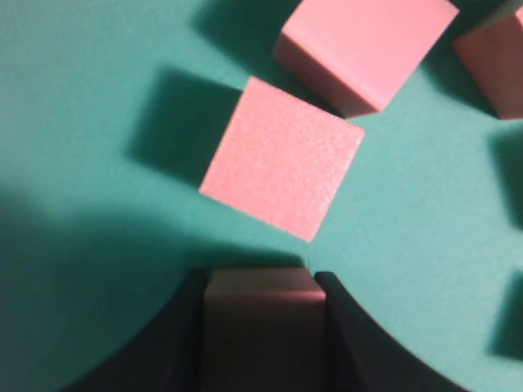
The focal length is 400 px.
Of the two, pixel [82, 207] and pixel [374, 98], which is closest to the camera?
pixel [374, 98]

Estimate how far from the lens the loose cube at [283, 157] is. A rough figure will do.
4 in

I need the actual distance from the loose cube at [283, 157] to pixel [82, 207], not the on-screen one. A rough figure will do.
3 in

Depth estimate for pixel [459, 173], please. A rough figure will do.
5 in

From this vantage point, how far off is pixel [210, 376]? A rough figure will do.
4 in

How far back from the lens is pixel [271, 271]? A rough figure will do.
5 in

